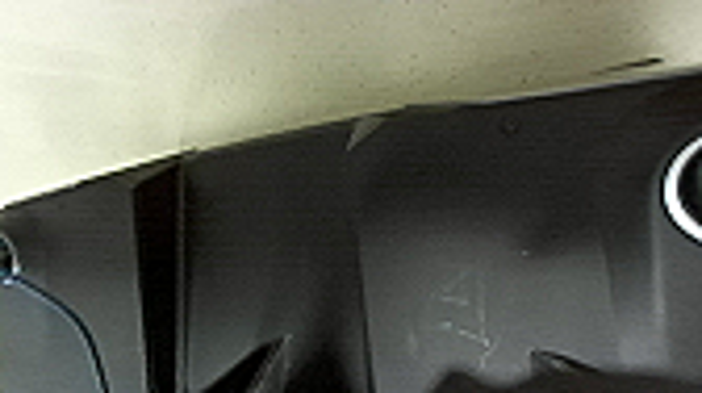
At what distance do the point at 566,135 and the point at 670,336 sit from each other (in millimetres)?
104

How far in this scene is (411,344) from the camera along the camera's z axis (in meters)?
0.218

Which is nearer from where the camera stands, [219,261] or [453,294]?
[453,294]

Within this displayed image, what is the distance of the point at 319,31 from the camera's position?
1.693ft

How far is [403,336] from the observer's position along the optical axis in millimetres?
219

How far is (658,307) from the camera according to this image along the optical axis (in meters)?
0.174

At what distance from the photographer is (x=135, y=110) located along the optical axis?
653 mm

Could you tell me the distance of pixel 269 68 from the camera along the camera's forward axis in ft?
1.804

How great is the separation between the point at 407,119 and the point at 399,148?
0.057 ft

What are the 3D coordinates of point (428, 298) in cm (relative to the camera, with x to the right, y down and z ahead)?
(4.4, 5.9, 21.4)

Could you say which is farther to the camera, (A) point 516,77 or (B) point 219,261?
(A) point 516,77

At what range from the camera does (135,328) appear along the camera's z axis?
11.94 inches

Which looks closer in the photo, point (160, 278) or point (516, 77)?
point (160, 278)

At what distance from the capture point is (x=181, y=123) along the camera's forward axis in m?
0.620

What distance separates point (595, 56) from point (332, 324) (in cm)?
39.1

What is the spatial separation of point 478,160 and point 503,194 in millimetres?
22

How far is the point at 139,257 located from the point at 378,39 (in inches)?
14.73

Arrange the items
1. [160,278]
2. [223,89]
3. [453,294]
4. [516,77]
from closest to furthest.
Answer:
[453,294], [160,278], [516,77], [223,89]

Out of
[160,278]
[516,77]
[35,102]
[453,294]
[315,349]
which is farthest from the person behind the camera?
[35,102]

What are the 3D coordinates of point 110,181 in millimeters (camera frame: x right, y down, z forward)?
(-202, -12, 318)

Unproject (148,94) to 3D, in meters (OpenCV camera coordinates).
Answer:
(-0.342, -0.173, 0.638)

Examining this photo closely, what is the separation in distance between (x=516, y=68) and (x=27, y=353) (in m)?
0.586

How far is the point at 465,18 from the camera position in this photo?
449 mm
